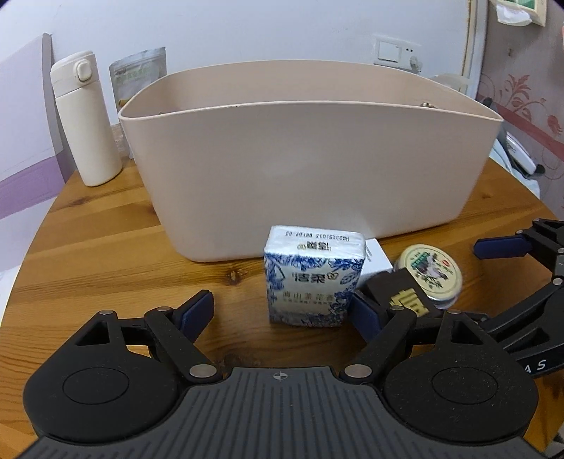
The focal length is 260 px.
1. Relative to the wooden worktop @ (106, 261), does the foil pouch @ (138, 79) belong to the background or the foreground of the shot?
the background
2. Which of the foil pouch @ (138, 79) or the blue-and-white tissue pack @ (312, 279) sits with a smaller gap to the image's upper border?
the foil pouch
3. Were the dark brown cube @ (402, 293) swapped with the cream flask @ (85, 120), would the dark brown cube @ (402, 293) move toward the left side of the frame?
yes
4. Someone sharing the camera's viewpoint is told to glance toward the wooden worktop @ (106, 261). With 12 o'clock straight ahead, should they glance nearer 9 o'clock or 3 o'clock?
9 o'clock
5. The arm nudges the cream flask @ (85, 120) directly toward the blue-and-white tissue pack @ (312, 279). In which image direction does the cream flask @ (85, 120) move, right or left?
right
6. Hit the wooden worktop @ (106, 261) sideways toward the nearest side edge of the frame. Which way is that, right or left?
left
